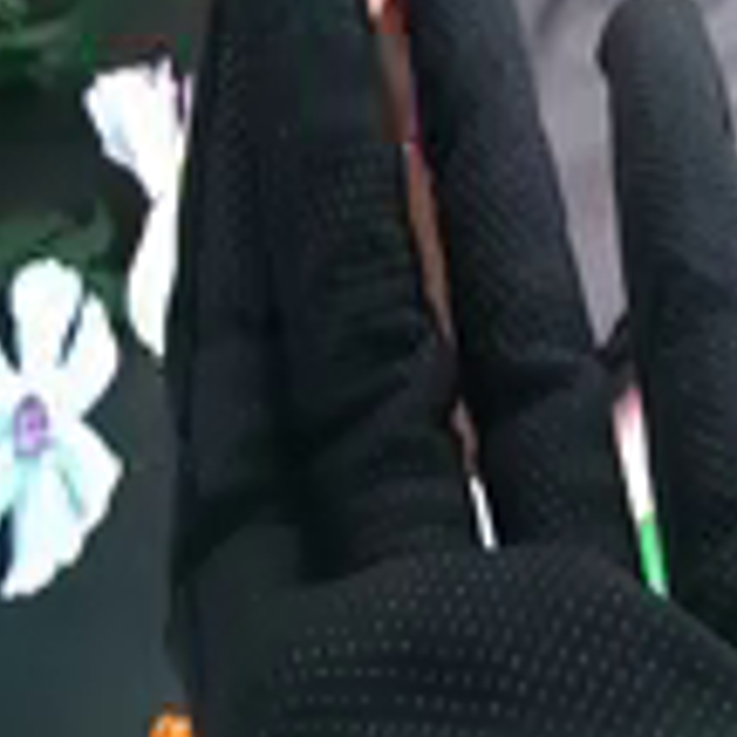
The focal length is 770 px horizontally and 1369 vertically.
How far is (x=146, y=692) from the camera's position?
0.805ft

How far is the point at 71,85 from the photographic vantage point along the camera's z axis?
28.1 cm

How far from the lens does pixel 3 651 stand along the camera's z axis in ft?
0.706

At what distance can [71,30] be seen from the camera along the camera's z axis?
0.943 ft

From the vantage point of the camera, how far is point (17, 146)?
256 millimetres

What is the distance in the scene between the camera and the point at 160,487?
27.0 cm

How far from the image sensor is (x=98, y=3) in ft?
0.991

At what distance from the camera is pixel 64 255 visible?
0.854 feet

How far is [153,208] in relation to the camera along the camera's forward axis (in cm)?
29.8
